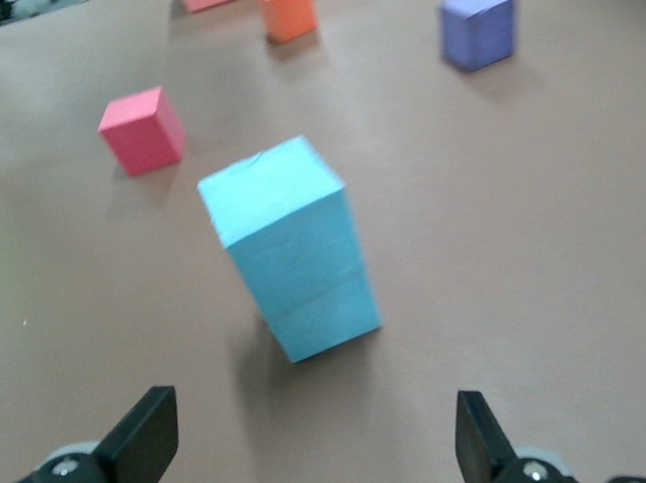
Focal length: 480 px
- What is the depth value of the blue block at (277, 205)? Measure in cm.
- 22.6 centimeters.
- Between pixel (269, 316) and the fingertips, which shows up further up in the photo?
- Pixel (269, 316).
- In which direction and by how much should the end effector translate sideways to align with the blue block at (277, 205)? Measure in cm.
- Left by 2.4 centimeters.
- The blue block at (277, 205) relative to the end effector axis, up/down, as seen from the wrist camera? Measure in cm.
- Up by 6.2 centimeters.
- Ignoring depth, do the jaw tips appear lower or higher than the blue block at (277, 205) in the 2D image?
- Lower.
